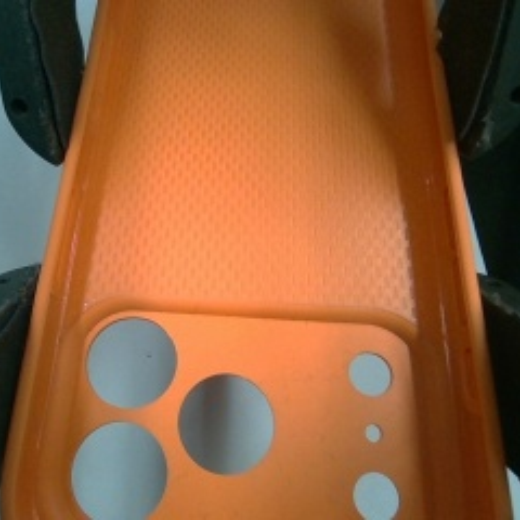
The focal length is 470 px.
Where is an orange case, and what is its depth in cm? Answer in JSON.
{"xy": [263, 222], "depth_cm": 9.0}
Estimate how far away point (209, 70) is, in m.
0.10
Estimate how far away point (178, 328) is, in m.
0.08
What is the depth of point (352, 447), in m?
0.08
